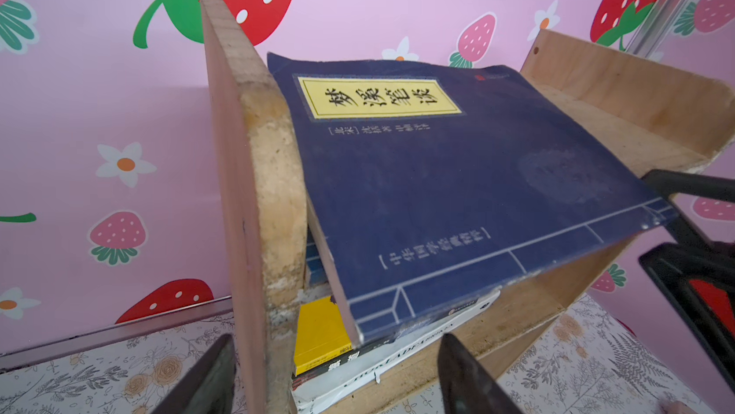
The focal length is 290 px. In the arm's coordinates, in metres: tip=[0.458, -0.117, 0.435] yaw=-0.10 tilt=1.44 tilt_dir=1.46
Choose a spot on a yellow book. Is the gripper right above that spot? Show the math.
Yellow book: at (323, 343)
Where the gripper would land: (336, 351)
Offset right in the picture ≈ 0.004 m
Offset up in the picture ≈ 0.079 m
Picture right, in the arm's axes = (cos(yaw), sin(yaw)) = (cos(-0.10), sin(-0.10)) = (0.995, -0.100)
Picture up, in the arm's axes = (-sin(yaw), cos(yaw)) = (0.100, 0.995)
Move = offset right × picture right + offset up × picture up = 0.004 × (0.995, -0.100) + 0.079 × (0.100, 0.995) = (0.012, 0.078) m
Goal = tip + move = (0.458, -0.117) + (0.012, 0.078) = (0.470, -0.039) m
Distance to move = √(0.012² + 0.078²) = 0.079 m
Lined up (within 0.02 m)? 0.079 ≥ 0.02, so no
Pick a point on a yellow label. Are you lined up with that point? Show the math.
Yellow label: at (338, 97)
Where the gripper would land: (336, 351)
Offset right in the picture ≈ -0.003 m
Offset up in the picture ≈ 0.109 m
Picture right, in the arm's axes = (cos(yaw), sin(yaw)) = (cos(-0.10), sin(-0.10)) = (0.995, -0.100)
Picture up, in the arm's axes = (-sin(yaw), cos(yaw)) = (0.100, 0.995)
Move = offset right × picture right + offset up × picture up = -0.003 × (0.995, -0.100) + 0.109 × (0.100, 0.995) = (0.008, 0.109) m
Goal = tip + move = (0.458, -0.117) + (0.008, 0.109) = (0.466, -0.008) m
Distance to move = √(0.008² + 0.109²) = 0.109 m
Lined up (within 0.02 m)? 0.109 ≥ 0.02, so no
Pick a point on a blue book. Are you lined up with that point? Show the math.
Blue book: at (464, 189)
Where the gripper would land: (336, 351)
Offset right in the picture ≈ 0.056 m
Offset up in the picture ≈ 0.057 m
Picture right, in the arm's axes = (cos(yaw), sin(yaw)) = (cos(-0.10), sin(-0.10)) = (0.995, -0.100)
Picture up, in the arm's axes = (-sin(yaw), cos(yaw)) = (0.100, 0.995)
Move = offset right × picture right + offset up × picture up = 0.056 × (0.995, -0.100) + 0.057 × (0.100, 0.995) = (0.061, 0.051) m
Goal = tip + move = (0.458, -0.117) + (0.061, 0.051) = (0.519, -0.066) m
Distance to move = √(0.061² + 0.051²) = 0.080 m
Lined up (within 0.02 m)? 0.080 ≥ 0.02, so no
